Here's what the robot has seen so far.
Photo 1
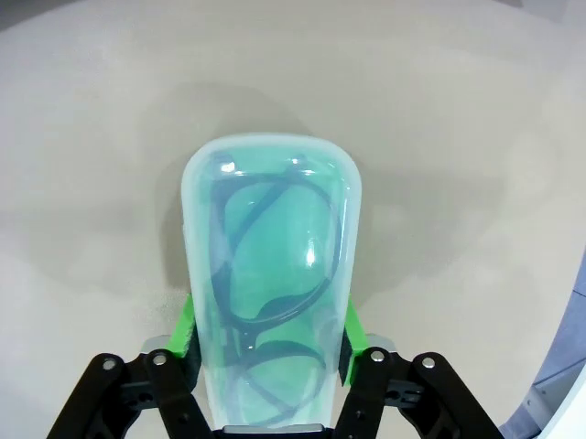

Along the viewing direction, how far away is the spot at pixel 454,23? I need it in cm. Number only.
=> 11.4
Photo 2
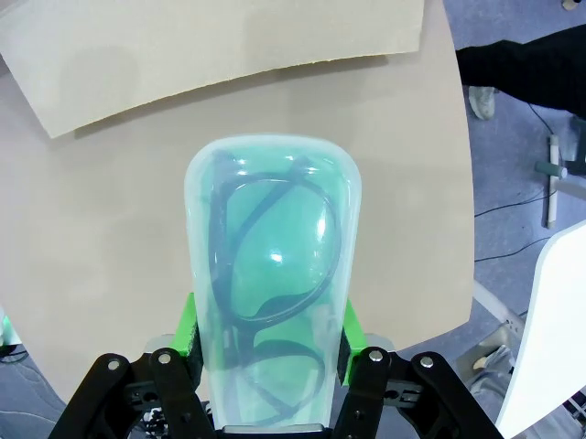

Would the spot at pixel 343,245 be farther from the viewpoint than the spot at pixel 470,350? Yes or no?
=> no
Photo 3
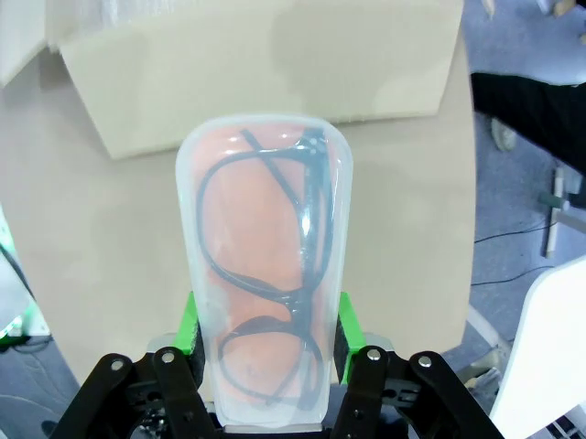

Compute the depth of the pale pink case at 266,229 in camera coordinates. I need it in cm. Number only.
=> 11.2
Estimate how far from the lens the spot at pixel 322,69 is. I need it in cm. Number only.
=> 25.8
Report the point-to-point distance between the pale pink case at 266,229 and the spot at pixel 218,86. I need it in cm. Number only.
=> 19.4
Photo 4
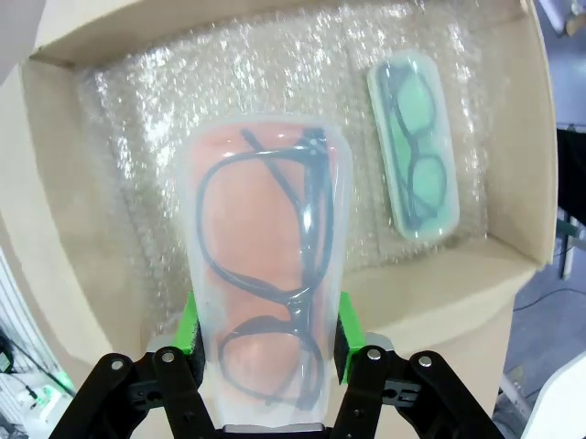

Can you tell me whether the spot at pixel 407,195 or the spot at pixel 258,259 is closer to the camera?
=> spot at pixel 258,259
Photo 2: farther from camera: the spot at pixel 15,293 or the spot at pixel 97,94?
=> spot at pixel 15,293
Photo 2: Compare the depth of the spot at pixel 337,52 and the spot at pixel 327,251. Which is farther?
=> spot at pixel 337,52
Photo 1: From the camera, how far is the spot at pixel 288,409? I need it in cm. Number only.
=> 12.8
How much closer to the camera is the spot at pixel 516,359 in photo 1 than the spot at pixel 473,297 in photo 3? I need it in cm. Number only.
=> 134.1
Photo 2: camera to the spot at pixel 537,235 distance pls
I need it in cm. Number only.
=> 149.2
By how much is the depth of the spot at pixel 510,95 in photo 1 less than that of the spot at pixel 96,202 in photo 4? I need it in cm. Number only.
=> 9.2
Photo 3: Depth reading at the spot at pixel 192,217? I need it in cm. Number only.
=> 11.0
